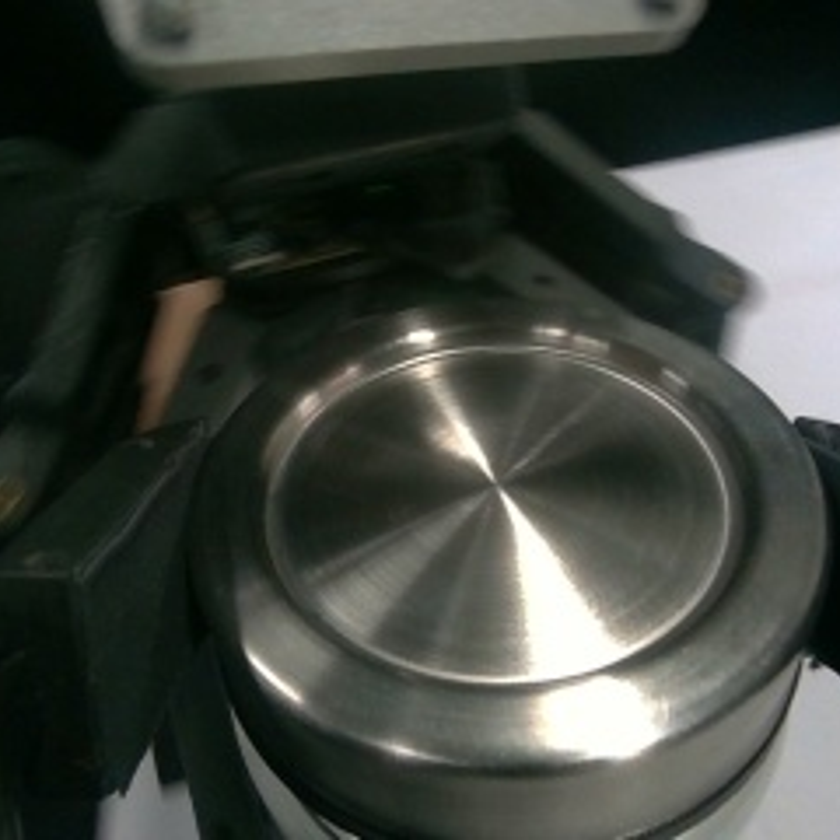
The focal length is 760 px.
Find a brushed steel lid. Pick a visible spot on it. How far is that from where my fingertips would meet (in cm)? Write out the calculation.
Where the fingertips would meet: pixel (489, 463), depth: about 11.2 cm
Brushed steel lid: pixel (509, 526), depth: about 7.6 cm
Forward = object depth - fingertip depth = 7.6 - 11.2 = -3.6 cm
Right of the fingertips: about -0.1 cm
Down from the fingertips: about 0.4 cm
Straight-line distance = sqrt(forward^2 + right^2 + down^2) = sqrt((-3.6)^2 + (-0.1)^2 + 0.4^2) = 3.6 cm
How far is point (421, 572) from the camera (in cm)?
7.3
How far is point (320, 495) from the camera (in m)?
0.078
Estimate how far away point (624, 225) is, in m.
0.132
